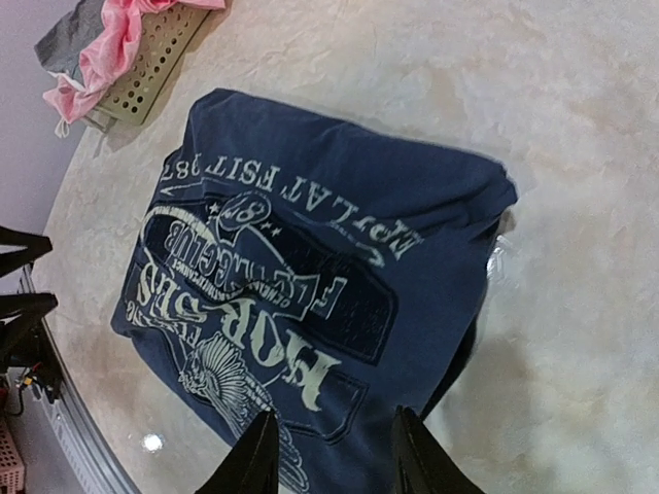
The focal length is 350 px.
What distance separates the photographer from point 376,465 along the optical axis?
172mm

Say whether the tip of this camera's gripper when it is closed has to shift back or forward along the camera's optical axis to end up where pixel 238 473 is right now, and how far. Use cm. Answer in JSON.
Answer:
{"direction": "back", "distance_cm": 3.2}

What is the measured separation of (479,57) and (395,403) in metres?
0.246

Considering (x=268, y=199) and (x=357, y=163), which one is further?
(x=268, y=199)

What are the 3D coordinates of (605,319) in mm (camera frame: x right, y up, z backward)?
(163, -44, -161)

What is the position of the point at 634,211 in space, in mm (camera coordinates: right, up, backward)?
(190, 21, -162)

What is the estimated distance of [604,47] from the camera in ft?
0.594

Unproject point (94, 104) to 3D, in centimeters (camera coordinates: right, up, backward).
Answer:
(-27.2, 16.2, -31.7)

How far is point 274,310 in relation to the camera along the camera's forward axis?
213 millimetres

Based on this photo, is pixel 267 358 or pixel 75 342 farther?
pixel 75 342

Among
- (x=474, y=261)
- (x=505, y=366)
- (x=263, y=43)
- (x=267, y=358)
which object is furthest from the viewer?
(x=263, y=43)

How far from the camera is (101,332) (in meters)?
0.354

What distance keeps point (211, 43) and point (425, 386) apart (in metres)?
0.431

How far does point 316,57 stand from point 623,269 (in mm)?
296

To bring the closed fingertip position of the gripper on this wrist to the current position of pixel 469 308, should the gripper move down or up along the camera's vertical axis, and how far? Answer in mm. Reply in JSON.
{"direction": "up", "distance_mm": 22}

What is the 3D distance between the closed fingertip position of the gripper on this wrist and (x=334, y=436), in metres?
0.104

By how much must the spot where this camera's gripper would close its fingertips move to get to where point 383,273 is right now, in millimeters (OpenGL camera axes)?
(26, 38, -89)

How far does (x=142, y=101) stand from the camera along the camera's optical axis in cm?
37.9

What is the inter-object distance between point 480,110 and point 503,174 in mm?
75

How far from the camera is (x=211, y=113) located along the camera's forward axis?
0.851 feet

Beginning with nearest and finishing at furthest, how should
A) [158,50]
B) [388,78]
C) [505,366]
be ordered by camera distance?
[505,366]
[388,78]
[158,50]

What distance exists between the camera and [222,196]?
23.7 centimetres

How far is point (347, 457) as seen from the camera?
17.6 centimetres

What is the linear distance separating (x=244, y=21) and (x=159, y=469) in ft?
1.674

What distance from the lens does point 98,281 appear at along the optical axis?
14.73 inches

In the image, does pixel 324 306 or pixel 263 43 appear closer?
pixel 324 306

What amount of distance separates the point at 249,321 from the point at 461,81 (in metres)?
0.228
